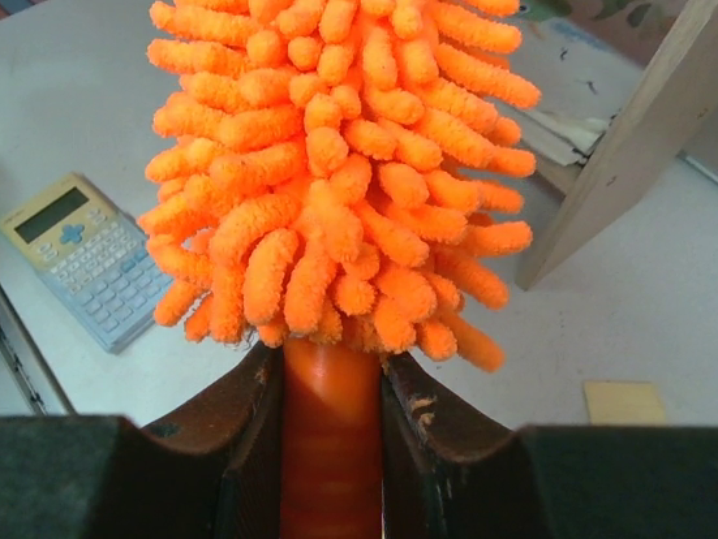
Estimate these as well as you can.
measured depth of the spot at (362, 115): 113 millimeters.
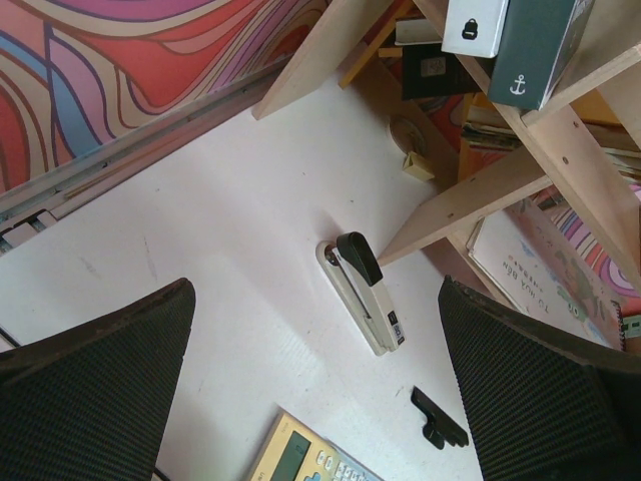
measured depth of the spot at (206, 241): 406 millimeters.
